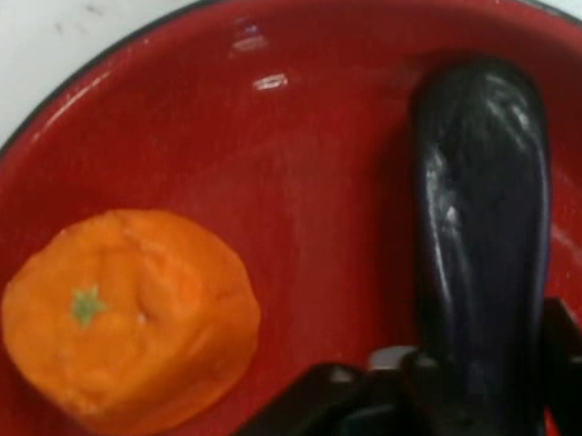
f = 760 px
Depth to the small orange tangerine at (131, 321), please.
[A] 34.0 cm
[B] 103.6 cm
[C] 59.3 cm
[D] 19.5 cm
[D]
Ignore everything else; how wide is the small orange tangerine at (131, 321)?
[A] 3.7 cm
[B] 6.3 cm
[C] 10.8 cm
[B]
